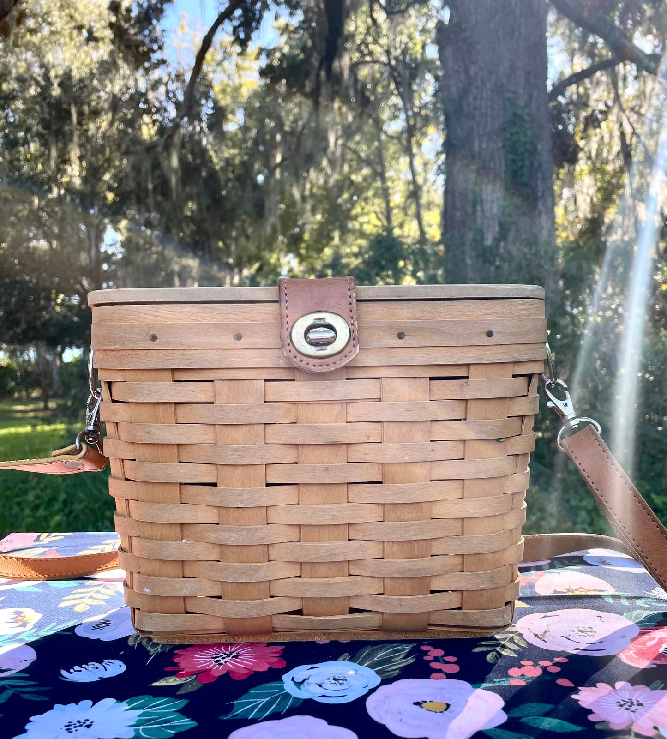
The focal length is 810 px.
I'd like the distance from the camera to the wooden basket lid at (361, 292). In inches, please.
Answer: approx. 15.2 in
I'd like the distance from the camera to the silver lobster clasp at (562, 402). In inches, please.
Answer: approx. 17.0 in
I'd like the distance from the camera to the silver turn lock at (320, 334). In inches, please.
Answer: approx. 14.6 in
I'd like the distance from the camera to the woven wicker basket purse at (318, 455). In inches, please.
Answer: approx. 15.1 in
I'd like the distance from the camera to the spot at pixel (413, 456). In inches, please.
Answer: approx. 15.1 in
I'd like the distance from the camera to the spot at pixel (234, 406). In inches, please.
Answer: approx. 15.0 in
